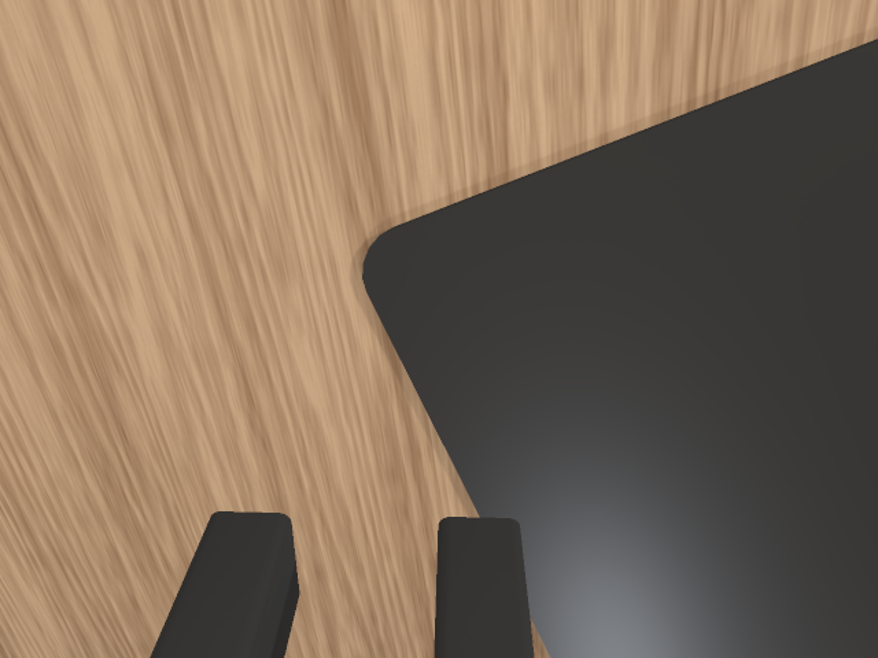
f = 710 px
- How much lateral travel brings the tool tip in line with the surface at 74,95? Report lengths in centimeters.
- 5.7 cm left
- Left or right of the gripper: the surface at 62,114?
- left
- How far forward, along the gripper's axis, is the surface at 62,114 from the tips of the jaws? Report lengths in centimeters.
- around 6.2 cm
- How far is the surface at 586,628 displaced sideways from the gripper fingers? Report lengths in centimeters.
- 4.8 cm right
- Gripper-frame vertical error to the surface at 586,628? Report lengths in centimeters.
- 9.2 cm down
